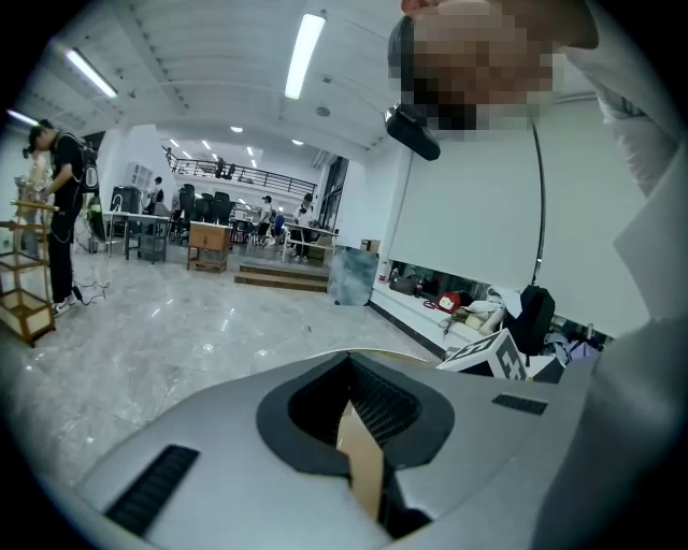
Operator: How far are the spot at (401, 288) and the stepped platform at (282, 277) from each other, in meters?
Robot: 1.79m
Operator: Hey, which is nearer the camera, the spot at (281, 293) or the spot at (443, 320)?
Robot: The spot at (443, 320)
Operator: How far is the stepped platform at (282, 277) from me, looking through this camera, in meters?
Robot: 2.49m
